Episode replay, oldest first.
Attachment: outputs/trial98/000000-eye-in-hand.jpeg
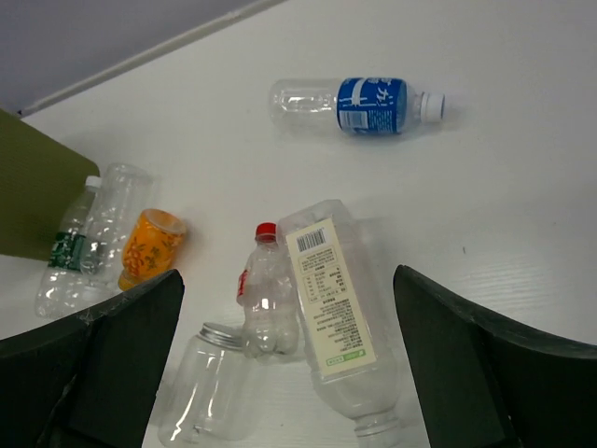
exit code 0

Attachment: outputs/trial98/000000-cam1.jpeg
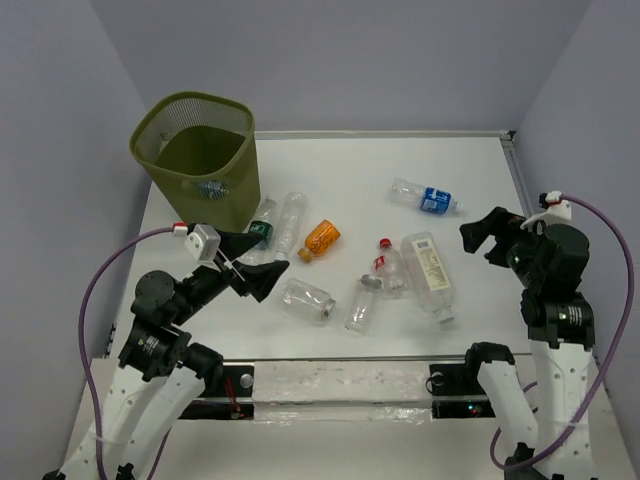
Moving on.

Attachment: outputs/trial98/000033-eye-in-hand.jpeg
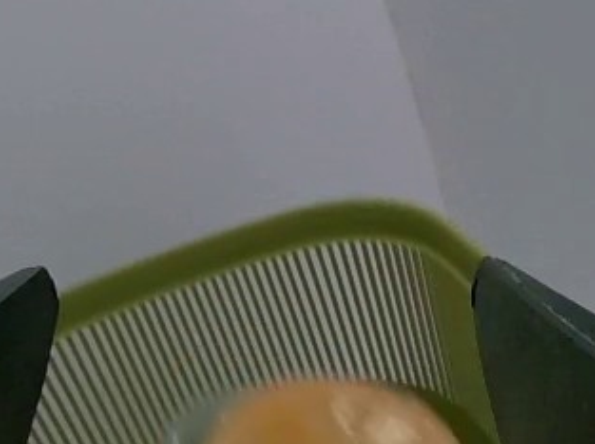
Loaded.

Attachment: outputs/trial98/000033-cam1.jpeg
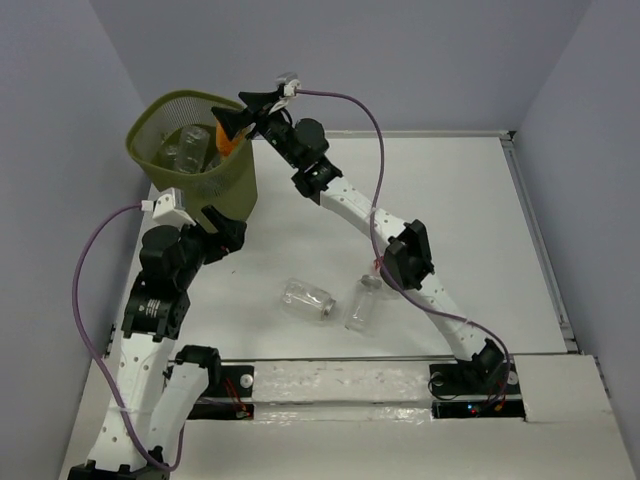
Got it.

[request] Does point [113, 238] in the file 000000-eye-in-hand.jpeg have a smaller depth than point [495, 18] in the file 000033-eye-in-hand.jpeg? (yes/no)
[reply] no
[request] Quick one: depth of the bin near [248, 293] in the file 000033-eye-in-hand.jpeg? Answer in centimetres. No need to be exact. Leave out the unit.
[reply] 38
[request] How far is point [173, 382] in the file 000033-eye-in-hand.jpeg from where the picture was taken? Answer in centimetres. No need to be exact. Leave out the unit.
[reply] 39
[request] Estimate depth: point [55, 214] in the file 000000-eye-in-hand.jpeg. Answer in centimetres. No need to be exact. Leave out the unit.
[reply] 60
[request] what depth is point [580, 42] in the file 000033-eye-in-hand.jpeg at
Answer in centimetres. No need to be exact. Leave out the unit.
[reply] 44
